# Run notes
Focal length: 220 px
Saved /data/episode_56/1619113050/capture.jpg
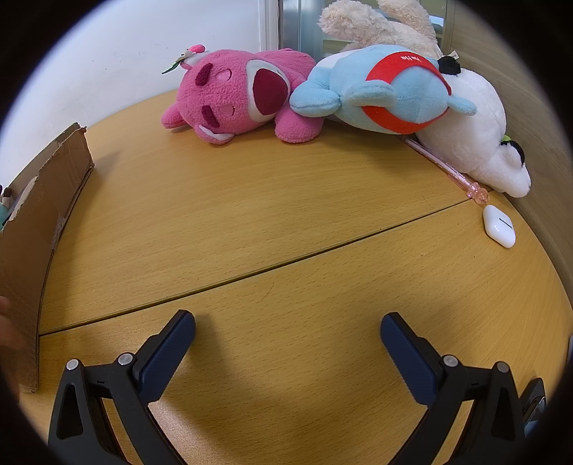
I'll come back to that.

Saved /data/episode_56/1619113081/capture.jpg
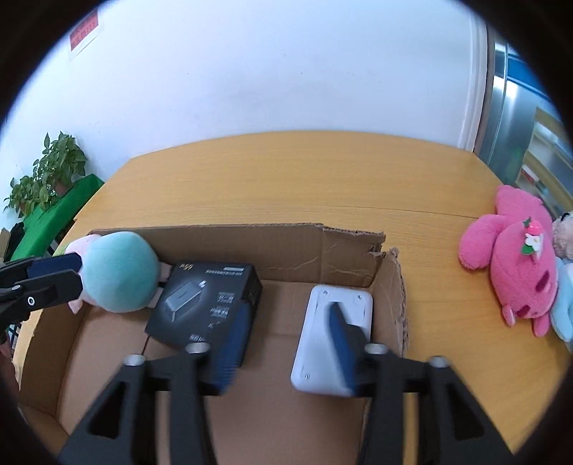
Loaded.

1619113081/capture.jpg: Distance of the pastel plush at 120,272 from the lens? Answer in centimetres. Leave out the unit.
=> 19.1
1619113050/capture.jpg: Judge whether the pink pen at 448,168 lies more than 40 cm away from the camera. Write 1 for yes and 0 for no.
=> 0
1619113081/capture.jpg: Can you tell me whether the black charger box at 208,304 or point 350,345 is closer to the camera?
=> point 350,345
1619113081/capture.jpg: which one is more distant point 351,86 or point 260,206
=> point 351,86
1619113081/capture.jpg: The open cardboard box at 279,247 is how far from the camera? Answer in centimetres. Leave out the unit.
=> 23.3
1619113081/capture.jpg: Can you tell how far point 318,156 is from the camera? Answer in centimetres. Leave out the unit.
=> 48.9
